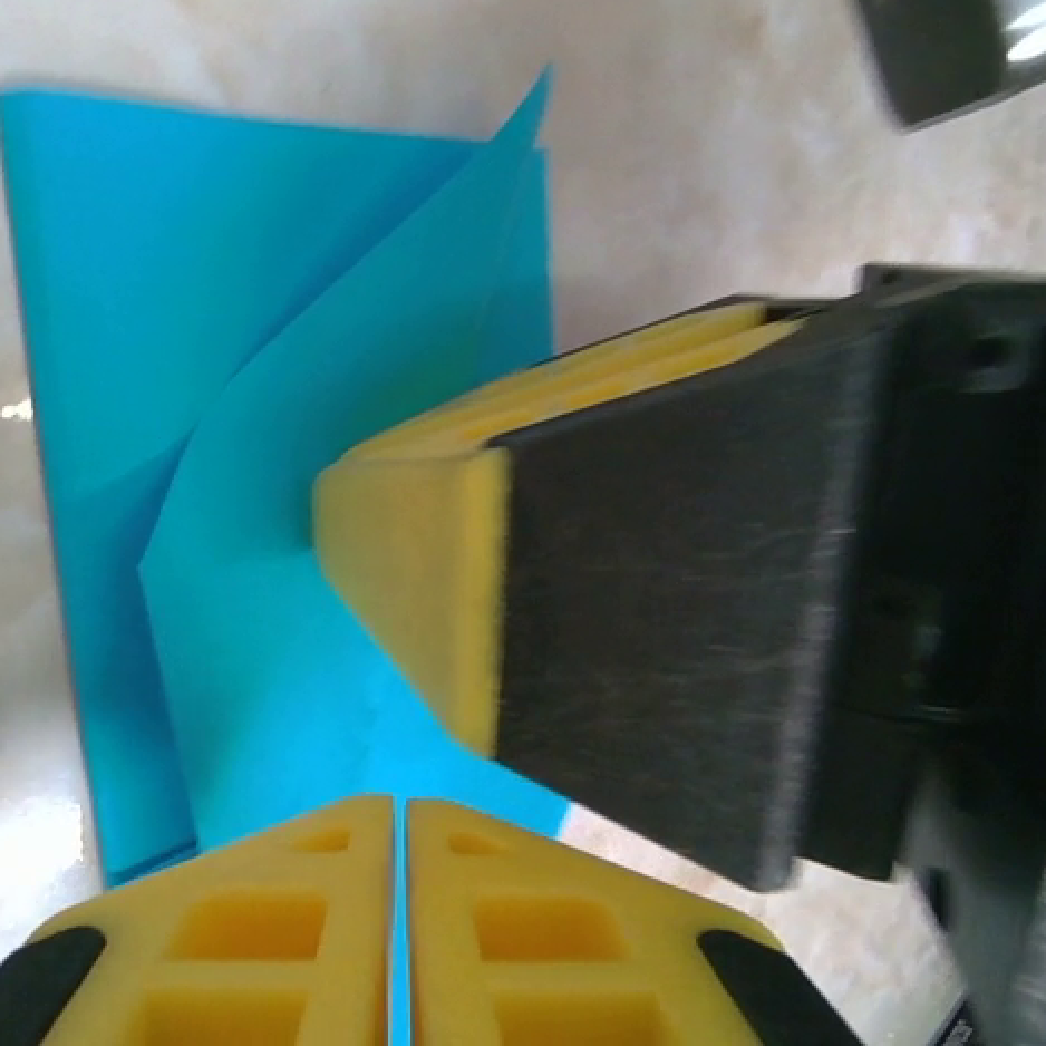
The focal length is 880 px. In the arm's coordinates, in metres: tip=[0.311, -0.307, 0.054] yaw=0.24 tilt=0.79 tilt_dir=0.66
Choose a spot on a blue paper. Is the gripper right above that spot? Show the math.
Blue paper: at (255, 293)
Spot straight below the gripper: (217, 733)
Error right in the picture ≈ 0.007 m
Error up in the picture ≈ 0.060 m
Picture right, in the arm's axes = (cos(yaw), sin(yaw)) = (cos(0.24), sin(0.24)) = (0.971, 0.238)
Picture up, in the arm's axes = (-sin(yaw), cos(yaw)) = (-0.238, 0.971)
Move = error right · picture right + error up · picture up = 0.007 · (0.971, 0.238) + 0.060 · (-0.238, 0.971) = (-0.007, 0.060) m
New position = tip + move = (0.311, -0.307) + (-0.007, 0.060) = (0.304, -0.247) m
Distance to move = √((-0.007)² + 0.060²) = 0.060 m
Lined up (within 0.02 m)? 0.060 ≥ 0.02, so no
